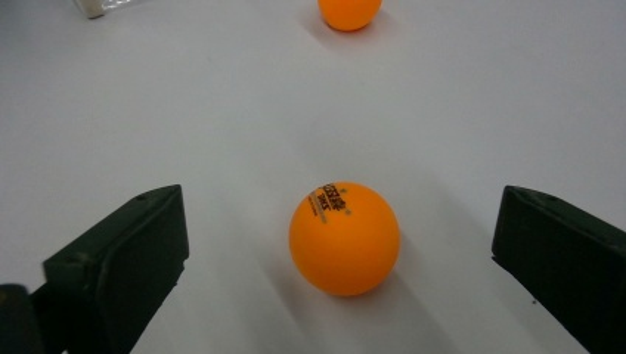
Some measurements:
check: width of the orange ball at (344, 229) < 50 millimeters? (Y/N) Y.
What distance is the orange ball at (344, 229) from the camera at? Roughly 98 millimeters.
